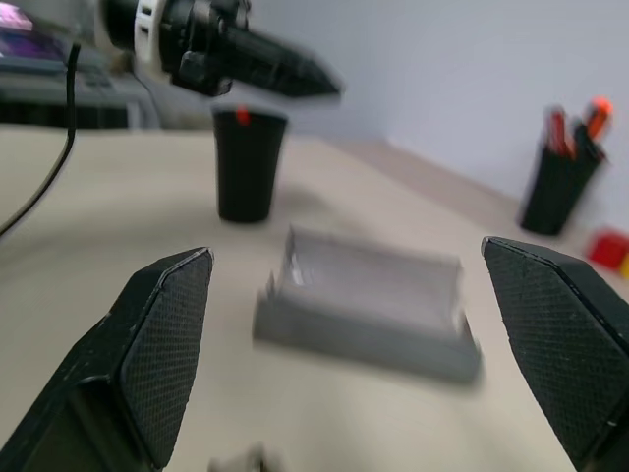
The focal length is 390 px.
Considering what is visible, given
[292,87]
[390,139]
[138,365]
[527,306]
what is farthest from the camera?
[390,139]

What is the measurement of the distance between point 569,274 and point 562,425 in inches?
1.09

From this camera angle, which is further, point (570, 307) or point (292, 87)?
point (292, 87)

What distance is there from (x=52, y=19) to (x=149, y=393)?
0.297 meters

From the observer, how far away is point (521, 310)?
84mm

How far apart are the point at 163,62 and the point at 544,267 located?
0.268 meters

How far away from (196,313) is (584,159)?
552 millimetres

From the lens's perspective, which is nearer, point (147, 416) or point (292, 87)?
point (147, 416)

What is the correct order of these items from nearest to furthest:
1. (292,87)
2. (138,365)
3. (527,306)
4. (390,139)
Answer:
(138,365), (527,306), (292,87), (390,139)

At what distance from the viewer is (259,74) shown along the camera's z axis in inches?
10.11

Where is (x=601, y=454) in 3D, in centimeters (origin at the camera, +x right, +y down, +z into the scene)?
(4.6, 3.5, 6.1)

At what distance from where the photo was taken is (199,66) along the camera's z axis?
0.258 m

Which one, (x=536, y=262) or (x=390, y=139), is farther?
(x=390, y=139)

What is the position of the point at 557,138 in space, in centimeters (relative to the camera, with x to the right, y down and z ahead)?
(31.8, -12.2, 50.0)

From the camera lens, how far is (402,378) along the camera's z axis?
25.9 centimetres

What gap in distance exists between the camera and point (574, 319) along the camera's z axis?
0.217ft

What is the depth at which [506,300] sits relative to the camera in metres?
0.090

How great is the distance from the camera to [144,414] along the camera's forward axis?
6.2cm

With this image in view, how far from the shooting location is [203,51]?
25.5 centimetres

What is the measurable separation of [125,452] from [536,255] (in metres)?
0.084

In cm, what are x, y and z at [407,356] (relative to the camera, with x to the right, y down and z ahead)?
(6.4, 8.3, 25.9)

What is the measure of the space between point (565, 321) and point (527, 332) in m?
0.014

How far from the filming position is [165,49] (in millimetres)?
258
